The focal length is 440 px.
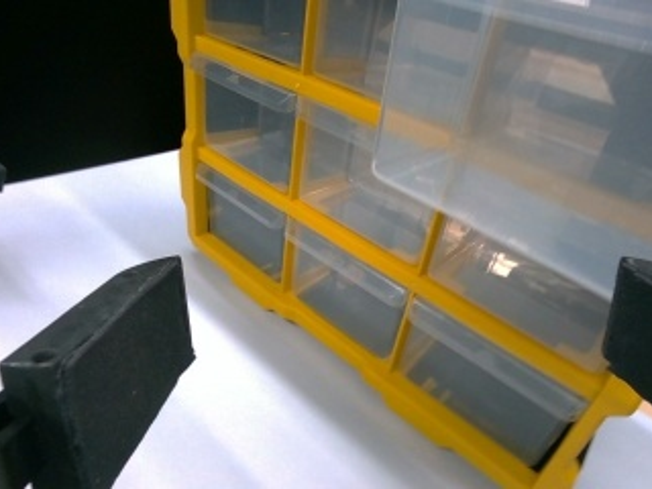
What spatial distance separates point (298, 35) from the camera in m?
0.293

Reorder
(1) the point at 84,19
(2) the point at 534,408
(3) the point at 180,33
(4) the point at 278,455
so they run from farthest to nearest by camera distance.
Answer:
(1) the point at 84,19 → (3) the point at 180,33 → (4) the point at 278,455 → (2) the point at 534,408

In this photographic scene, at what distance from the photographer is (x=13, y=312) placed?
382 millimetres

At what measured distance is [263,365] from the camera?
363 mm

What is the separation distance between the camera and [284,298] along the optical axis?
0.398 metres

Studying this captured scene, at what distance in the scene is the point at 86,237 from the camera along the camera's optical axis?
0.478 meters

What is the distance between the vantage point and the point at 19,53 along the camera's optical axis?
1.155m

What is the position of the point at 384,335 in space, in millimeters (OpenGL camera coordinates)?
(45, -69, -336)

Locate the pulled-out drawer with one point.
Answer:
(575,153)

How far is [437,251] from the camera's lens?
0.272 m

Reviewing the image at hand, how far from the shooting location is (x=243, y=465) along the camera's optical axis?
0.293 meters

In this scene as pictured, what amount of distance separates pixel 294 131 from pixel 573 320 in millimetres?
218

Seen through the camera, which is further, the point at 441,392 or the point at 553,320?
the point at 441,392

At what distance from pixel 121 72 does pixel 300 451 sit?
1.359m

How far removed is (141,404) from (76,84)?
1445 millimetres

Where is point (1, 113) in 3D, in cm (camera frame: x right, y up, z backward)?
(-84.5, 34.4, -120.7)

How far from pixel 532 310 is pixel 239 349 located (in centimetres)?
23.7

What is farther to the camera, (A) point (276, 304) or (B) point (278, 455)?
(A) point (276, 304)
